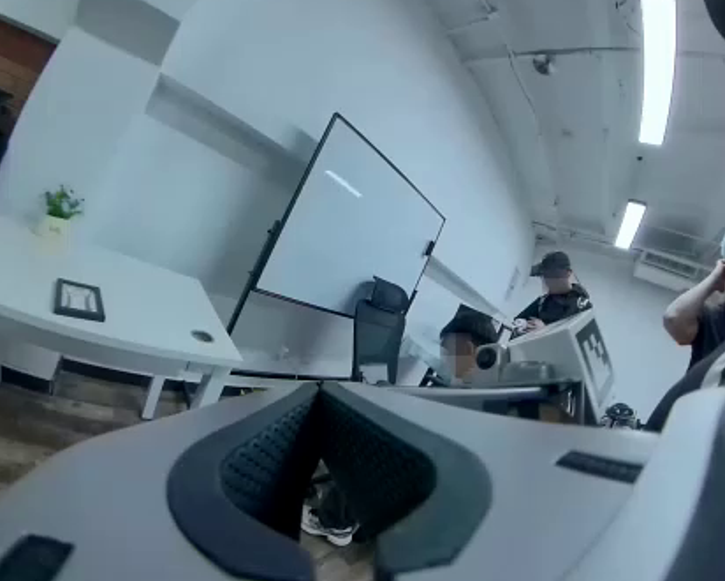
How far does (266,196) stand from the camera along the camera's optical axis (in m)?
1.270

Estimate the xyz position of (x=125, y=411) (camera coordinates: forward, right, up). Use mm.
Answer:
(924, -1079, -625)

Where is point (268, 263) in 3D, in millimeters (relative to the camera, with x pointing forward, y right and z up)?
(1113, -412, 116)

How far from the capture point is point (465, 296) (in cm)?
334.9

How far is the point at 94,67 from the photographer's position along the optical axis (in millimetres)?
430

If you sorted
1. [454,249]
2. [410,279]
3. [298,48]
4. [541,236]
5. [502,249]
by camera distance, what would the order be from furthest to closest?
[541,236] → [502,249] → [454,249] → [410,279] → [298,48]

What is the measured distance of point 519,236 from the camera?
13.241 ft

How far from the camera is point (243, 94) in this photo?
0.869m

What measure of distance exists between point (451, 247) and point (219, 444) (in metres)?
2.618

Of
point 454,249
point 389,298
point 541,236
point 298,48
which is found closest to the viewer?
point 298,48

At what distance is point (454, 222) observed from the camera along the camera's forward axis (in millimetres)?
2397

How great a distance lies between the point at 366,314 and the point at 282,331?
1.969 ft

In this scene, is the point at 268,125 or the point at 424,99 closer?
the point at 268,125

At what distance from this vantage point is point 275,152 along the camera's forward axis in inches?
47.49

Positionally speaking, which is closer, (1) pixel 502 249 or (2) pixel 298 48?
(2) pixel 298 48

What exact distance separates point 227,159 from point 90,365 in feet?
4.277

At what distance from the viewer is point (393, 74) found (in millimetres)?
1369

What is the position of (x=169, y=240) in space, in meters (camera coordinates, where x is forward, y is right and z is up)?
(1.016, -0.889, 0.216)

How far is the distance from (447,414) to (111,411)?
1.491 meters

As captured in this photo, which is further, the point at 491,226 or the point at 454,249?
the point at 491,226

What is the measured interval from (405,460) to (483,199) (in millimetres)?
3075

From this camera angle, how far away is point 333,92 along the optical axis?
115.2 cm

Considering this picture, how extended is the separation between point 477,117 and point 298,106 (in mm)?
1974
